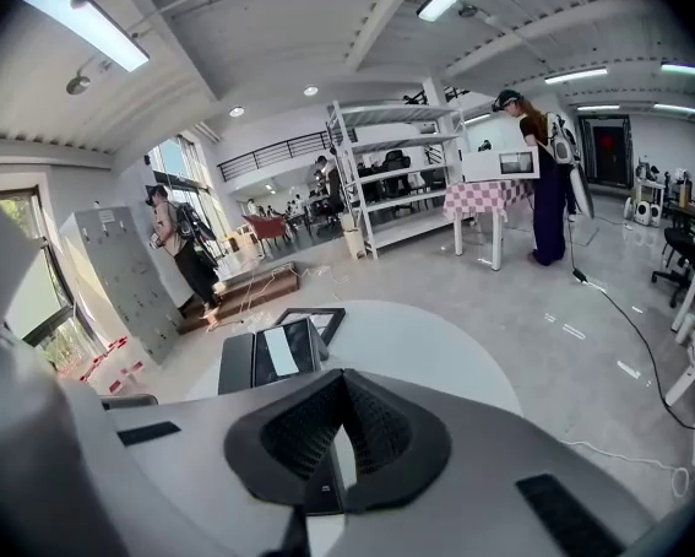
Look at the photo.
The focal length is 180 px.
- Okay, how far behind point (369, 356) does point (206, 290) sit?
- 1.87 m.
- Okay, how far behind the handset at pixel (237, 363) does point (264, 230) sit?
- 3.13 m.
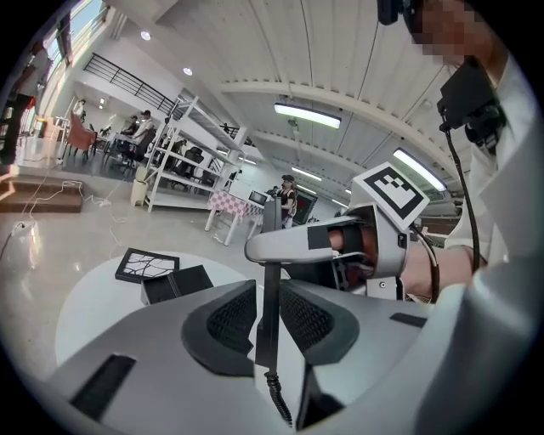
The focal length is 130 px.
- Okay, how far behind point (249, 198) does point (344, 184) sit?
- 2.61 m.
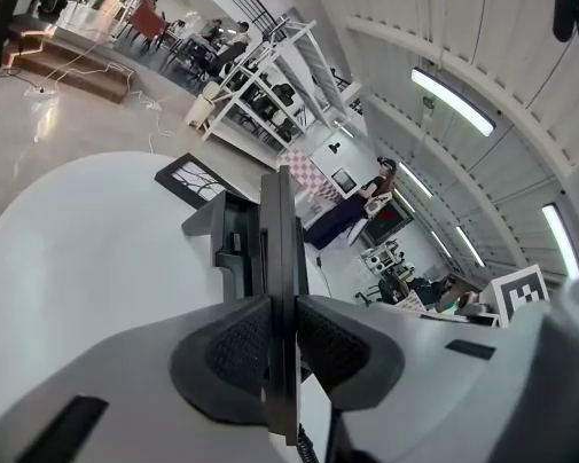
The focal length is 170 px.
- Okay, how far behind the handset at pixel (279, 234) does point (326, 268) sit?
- 2.30 m.
